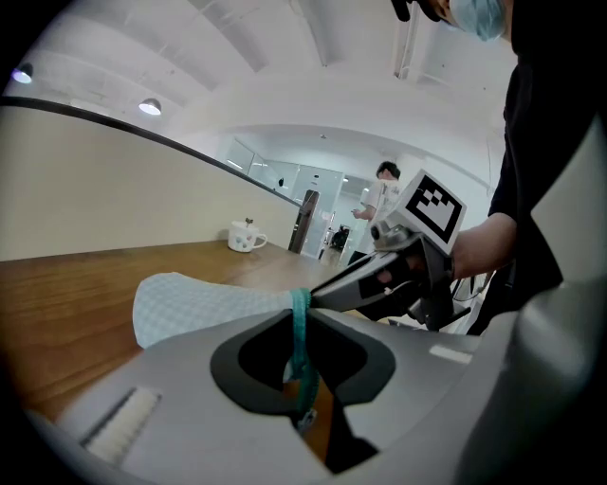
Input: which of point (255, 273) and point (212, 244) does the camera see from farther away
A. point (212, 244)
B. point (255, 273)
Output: A
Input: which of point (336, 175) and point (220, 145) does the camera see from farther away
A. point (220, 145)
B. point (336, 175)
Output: B
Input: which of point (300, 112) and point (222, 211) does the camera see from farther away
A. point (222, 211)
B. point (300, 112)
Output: B
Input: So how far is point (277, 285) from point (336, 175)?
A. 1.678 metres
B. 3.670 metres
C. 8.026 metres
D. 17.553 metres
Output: B
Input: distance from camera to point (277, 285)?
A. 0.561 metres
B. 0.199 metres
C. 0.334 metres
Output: C
